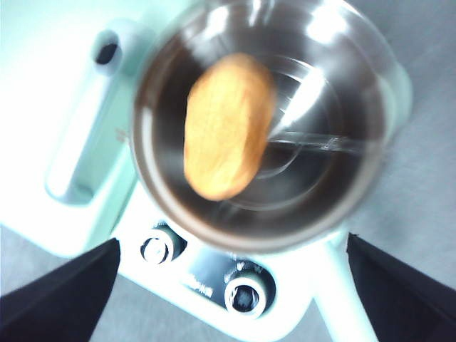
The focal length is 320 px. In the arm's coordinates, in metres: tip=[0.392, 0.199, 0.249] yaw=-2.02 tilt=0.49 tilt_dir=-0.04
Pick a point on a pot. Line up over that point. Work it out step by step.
Pot: at (356, 179)
Spot straight below the gripper: (259, 228)
Error right in the picture ~ 0.056 m
Error up in the picture ~ 0.030 m
Picture right, in the arm's axes = (cos(yaw), sin(yaw)) = (cos(-2.02), sin(-2.02)) = (-0.434, -0.901)
Picture up, in the arm's axes = (-sin(yaw), cos(yaw)) = (0.901, -0.434)
Move = error right * picture right + error up * picture up = 0.056 * (-0.434, -0.901) + 0.030 * (0.901, -0.434) = (0.003, -0.063) m
New position = tip + move = (0.392, 0.199) + (0.003, -0.063) = (0.395, 0.136) m
Distance to move = sqrt(0.003**2 + (-0.063)**2) = 0.063 m
Lined up already (within 0.02 m)? 0.063 >= 0.02, so no
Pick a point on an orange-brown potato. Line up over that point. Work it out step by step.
Orange-brown potato: at (228, 127)
Spot straight below the gripper: (259, 228)
Error right in the picture ~ -0.018 m
Error up in the picture ~ 0.060 m
Picture right, in the arm's axes = (cos(yaw), sin(yaw)) = (cos(-2.02), sin(-2.02)) = (-0.434, -0.901)
Picture up, in the arm's axes = (-sin(yaw), cos(yaw)) = (0.901, -0.434)
Move = error right * picture right + error up * picture up = -0.018 * (-0.434, -0.901) + 0.060 * (0.901, -0.434) = (0.062, -0.010) m
New position = tip + move = (0.392, 0.199) + (0.062, -0.010) = (0.454, 0.189) m
Distance to move = sqrt(0.062**2 + (-0.010)**2) = 0.063 m
Lined up already (within 0.02 m)? 0.063 >= 0.02, so no
